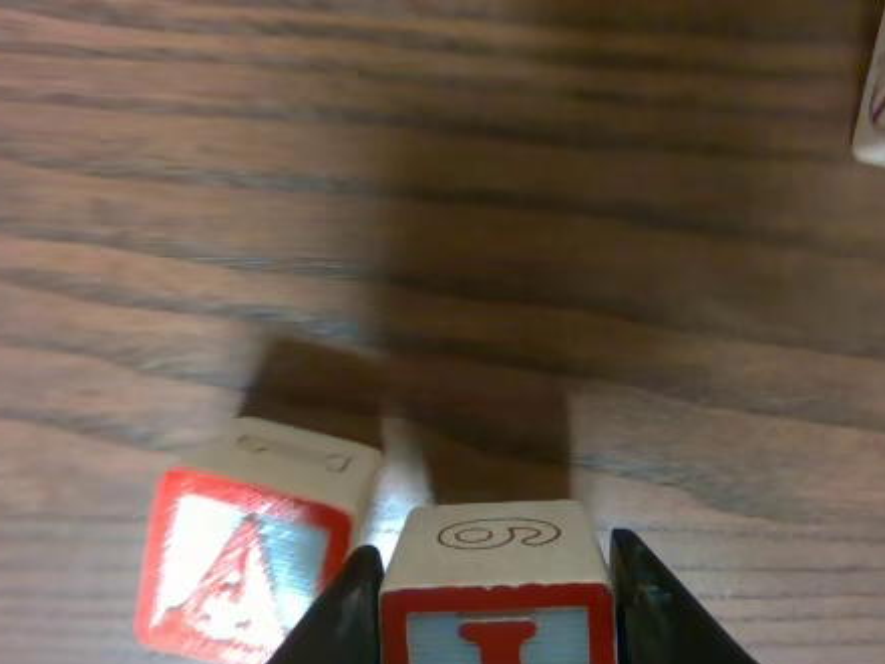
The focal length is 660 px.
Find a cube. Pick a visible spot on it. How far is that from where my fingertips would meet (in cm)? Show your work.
Where the fingertips would meet: pixel (479, 599), depth ≈ 9.5 cm
Cube: pixel (497, 624), depth ≈ 7.9 cm
Forward = object depth - fingertip depth = 7.9 - 9.5 = -1.6 cm
Right of the fingertips ≈ 0.2 cm
Down from the fingertips ≈ -0.3 cm
Total distance = √(forward² + right² + down²) = √((-1.6)² + 0.2² + (-0.3)²) = 1.6 cm
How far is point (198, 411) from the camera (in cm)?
12.4
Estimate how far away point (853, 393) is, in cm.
12.4
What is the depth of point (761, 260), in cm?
12.0
